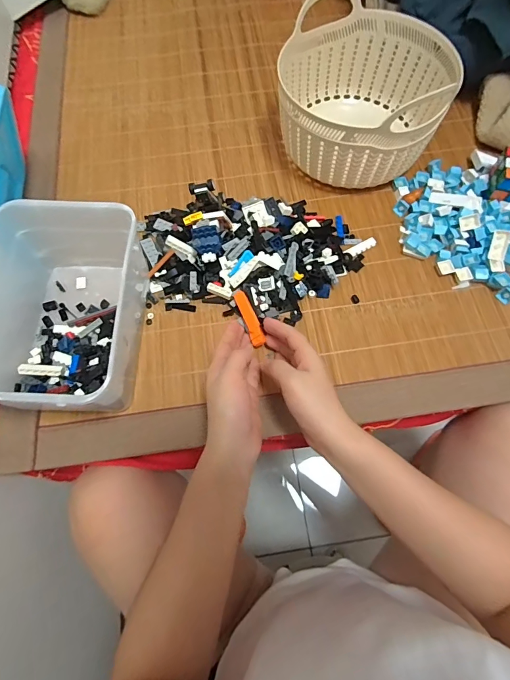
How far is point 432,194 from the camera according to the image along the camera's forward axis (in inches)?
21.14

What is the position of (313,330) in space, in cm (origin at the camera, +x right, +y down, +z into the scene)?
(7.4, -1.4, 48.5)

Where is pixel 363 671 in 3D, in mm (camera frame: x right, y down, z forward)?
(70, 213, 262)

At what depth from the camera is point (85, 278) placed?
1.669 ft

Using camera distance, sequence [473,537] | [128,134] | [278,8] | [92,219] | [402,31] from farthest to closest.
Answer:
[278,8]
[128,134]
[402,31]
[92,219]
[473,537]

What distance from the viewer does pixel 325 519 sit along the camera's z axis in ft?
2.774

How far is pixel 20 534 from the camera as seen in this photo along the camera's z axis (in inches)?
17.54

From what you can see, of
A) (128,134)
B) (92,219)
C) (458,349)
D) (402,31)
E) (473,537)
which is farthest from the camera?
(128,134)

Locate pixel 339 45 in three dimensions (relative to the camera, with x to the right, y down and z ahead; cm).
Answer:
(12.5, -43.8, 55.0)

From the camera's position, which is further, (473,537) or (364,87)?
(364,87)

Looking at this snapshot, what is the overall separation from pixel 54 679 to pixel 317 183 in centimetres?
71.2

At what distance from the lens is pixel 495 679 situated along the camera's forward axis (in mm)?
237

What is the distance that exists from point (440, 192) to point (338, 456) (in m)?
0.405

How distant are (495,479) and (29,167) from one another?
0.770 meters

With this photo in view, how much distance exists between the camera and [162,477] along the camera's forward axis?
47.0cm

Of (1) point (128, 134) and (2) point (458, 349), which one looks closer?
(2) point (458, 349)

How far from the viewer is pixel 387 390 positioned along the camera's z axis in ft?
1.469

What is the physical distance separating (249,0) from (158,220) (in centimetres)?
54.4

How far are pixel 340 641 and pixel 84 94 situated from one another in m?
0.799

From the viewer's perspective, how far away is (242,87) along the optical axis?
2.090 feet

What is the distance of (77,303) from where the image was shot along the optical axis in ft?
1.626

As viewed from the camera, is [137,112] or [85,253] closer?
[85,253]

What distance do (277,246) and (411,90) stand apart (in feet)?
1.096
